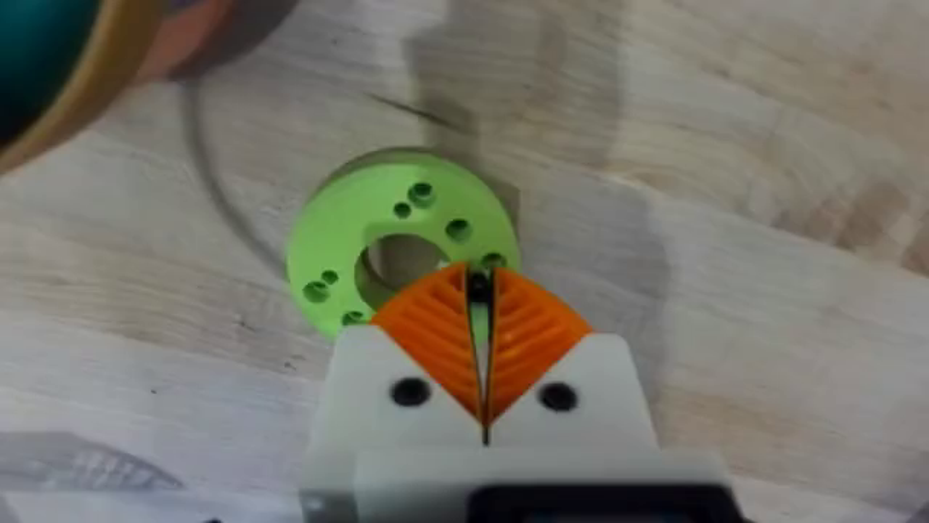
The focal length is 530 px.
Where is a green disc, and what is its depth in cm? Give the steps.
Pixel: (401, 193)
Opposite edges: (288, 269), (493, 194)
Apparent size = sqrt((493 - 288)**2 + (269 - 194)**2) = 218 px
Actual size ~ 8.1 cm
Distance = focal length * actual size / apparent size = 530 * 8.1 / 218 = 19.7 cm
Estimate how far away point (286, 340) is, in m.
0.238
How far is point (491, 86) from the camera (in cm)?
18.9
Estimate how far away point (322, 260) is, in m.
0.196
